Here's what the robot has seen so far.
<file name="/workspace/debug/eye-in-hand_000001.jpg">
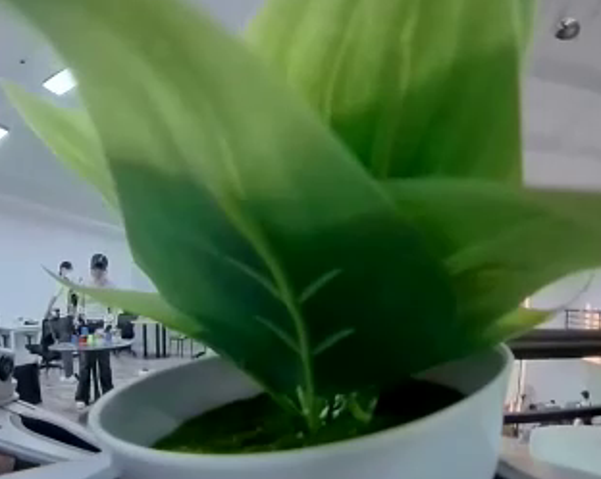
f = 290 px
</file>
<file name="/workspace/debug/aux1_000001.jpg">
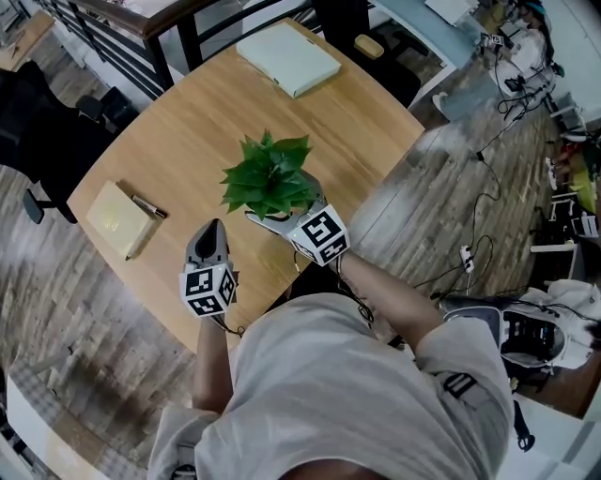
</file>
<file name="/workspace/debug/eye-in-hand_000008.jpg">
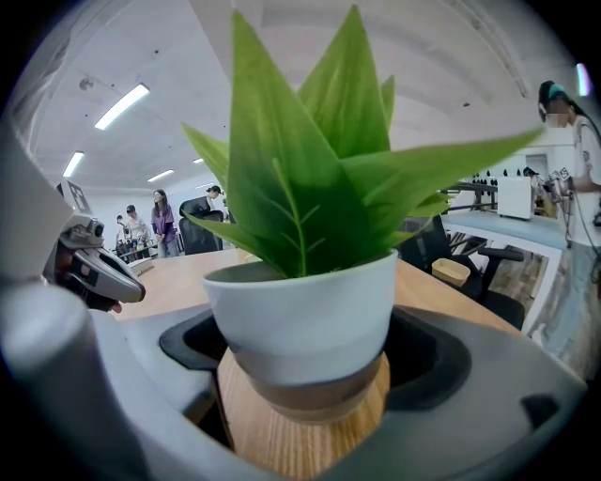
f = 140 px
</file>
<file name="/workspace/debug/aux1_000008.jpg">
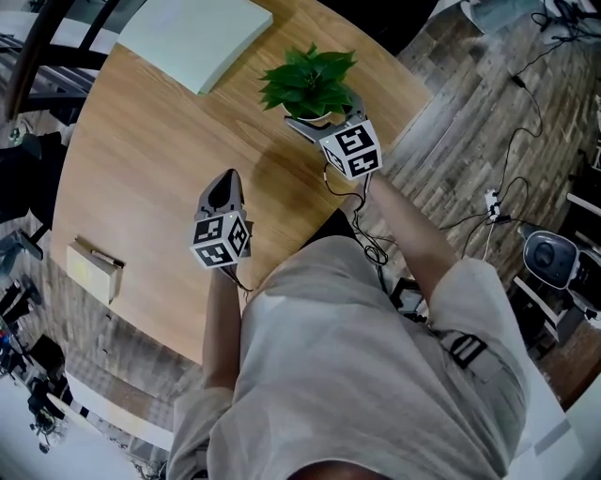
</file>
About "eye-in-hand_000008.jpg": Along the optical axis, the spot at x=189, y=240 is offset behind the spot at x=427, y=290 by 102.1 cm.
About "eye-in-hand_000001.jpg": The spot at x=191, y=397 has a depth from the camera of 11.2 cm.
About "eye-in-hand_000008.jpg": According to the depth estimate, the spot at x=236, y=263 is 44.0 cm from the camera.
